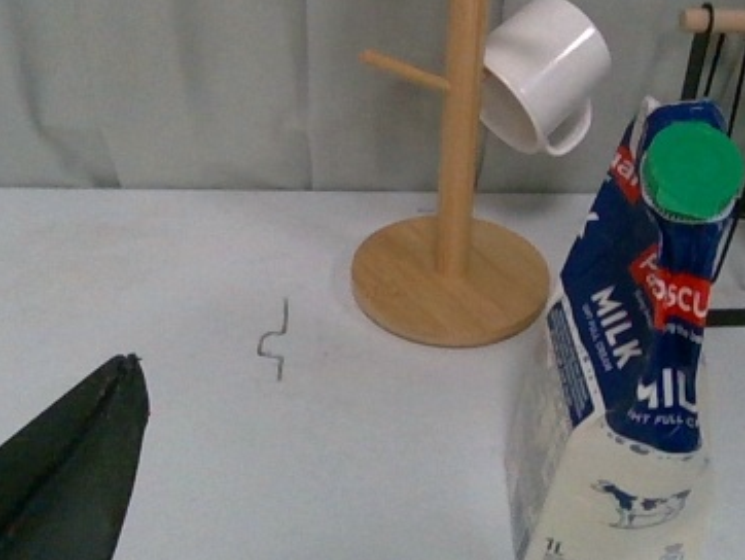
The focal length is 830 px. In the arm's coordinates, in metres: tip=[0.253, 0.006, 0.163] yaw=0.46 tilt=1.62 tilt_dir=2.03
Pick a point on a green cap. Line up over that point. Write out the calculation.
Green cap: pixel (694, 163)
Going straight down, the gripper lands: below the image
Error right in the image ≈ 0.089 m
Error up in the image ≈ 0.153 m
Image right, in the arm's axes = (cos(yaw), sin(yaw)) = (cos(0.46), sin(0.46)) = (0.896, 0.444)
Image up, in the arm's axes = (-sin(yaw), cos(yaw)) = (-0.444, 0.896)
Move = error right × image right + error up × image up = 0.089 × (0.896, 0.444) + 0.153 × (-0.444, 0.896) = (0.012, 0.177) m
Target = tip + move = (0.253, 0.006) + (0.012, 0.177) = (0.265, 0.183) m
Length of the move = √(0.012² + 0.177²) = 0.177 m
Lined up before moving (within 0.02 m)? 0.177 ≥ 0.02, so no
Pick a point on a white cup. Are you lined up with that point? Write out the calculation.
White cup: pixel (544, 60)
Going straight down, the gripper lands: below the image
Error right in the image ≈ 0.080 m
Error up in the image ≈ 0.358 m
Image right, in the arm's axes = (cos(yaw), sin(yaw)) = (cos(0.46), sin(0.46)) = (0.896, 0.444)
Image up, in the arm's axes = (-sin(yaw), cos(yaw)) = (-0.444, 0.896)
Move = error right × image right + error up × image up = 0.080 × (0.896, 0.444) + 0.358 × (-0.444, 0.896) = (-0.087, 0.356) m
Target = tip + move = (0.253, 0.006) + (-0.087, 0.356) = (0.166, 0.362) m
Length of the move = √((-0.087)² + 0.356²) = 0.366 m
Lined up (within 0.02 m)? 0.366 ≥ 0.02, so no
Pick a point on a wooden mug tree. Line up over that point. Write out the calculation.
Wooden mug tree: pixel (447, 281)
Going straight down, the gripper lands: below the image
Error right in the image ≈ 0.036 m
Error up in the image ≈ 0.349 m
Image right, in the arm's axes = (cos(yaw), sin(yaw)) = (cos(0.46), sin(0.46)) = (0.896, 0.444)
Image up, in the arm's axes = (-sin(yaw), cos(yaw)) = (-0.444, 0.896)
Move = error right × image right + error up × image up = 0.036 × (0.896, 0.444) + 0.349 × (-0.444, 0.896) = (-0.123, 0.329) m
Target = tip + move = (0.253, 0.006) + (-0.123, 0.329) = (0.130, 0.335) m
Length of the move = √((-0.123)² + 0.329²) = 0.351 m
Lined up before moving (within 0.02 m)? 0.351 ≥ 0.02, so no
